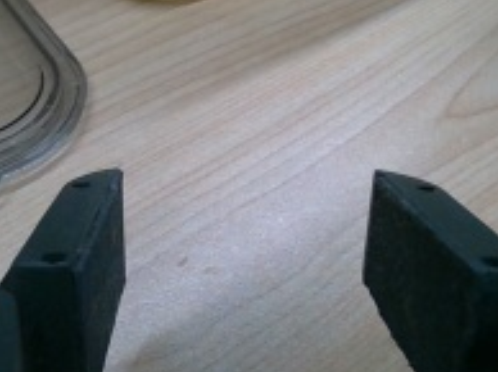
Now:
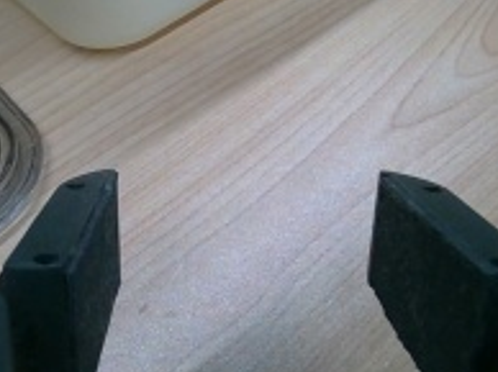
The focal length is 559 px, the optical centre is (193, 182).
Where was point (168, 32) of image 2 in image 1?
out of view
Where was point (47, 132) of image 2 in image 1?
[92, 72]
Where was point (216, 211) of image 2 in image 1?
[264, 174]
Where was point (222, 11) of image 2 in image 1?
out of view
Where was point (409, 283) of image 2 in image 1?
on the gripper
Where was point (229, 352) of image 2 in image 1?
[270, 316]
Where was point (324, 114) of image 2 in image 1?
[379, 93]
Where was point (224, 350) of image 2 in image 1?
[265, 312]
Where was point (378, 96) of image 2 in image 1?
[434, 83]
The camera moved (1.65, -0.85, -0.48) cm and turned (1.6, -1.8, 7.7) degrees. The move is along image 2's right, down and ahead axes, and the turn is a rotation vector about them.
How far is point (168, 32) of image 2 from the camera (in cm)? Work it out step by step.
In image 1: out of view, so can't triangulate
Depth ~ 20.2 cm
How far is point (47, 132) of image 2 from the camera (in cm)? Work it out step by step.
In image 1: (92, 72)
Lens distortion: small
Corrected for the turn = (92, 72) rotated by (-1.6, 1.8, -7.7) degrees = (98, 102)
Shift in x = 98 - 47 = 51 px
Pixels from centre = 98 - 193 = -95 px
Depth = (focal length * move right - pixels from centre * move ahead) / shift = (559 * 1.65 - (-95) * (-0.48)) / 51 = (922.35 - 45.6) / 51 = 876.75 / 51 = 17.2 cm
